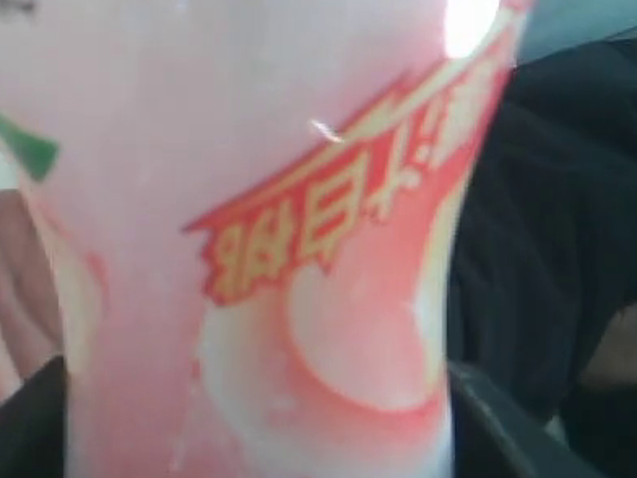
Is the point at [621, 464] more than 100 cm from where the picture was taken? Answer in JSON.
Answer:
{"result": false}
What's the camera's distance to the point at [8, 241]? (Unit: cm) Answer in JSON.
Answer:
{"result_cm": 16.6}
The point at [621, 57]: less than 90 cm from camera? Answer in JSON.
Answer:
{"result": true}
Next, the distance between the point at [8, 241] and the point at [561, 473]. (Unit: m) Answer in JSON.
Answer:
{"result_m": 0.125}
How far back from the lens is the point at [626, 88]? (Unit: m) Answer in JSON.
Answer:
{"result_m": 0.438}
